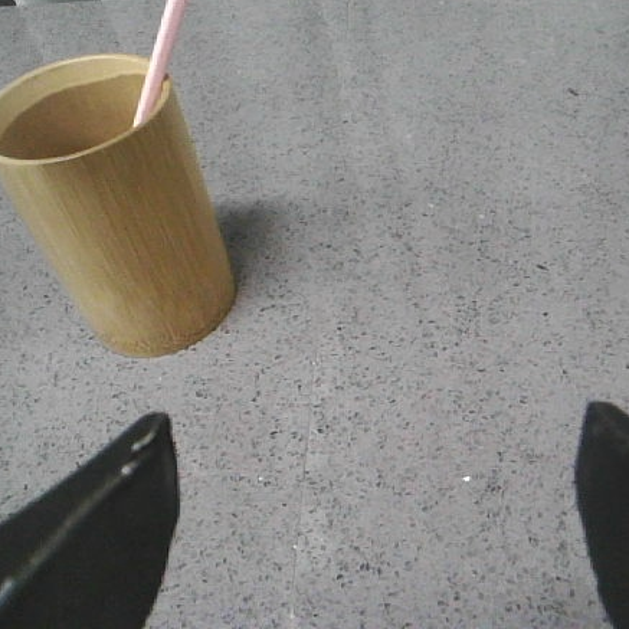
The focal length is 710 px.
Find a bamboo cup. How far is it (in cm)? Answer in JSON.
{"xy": [110, 193], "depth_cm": 28.5}
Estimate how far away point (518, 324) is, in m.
0.361
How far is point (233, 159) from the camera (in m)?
0.476
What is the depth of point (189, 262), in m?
0.332
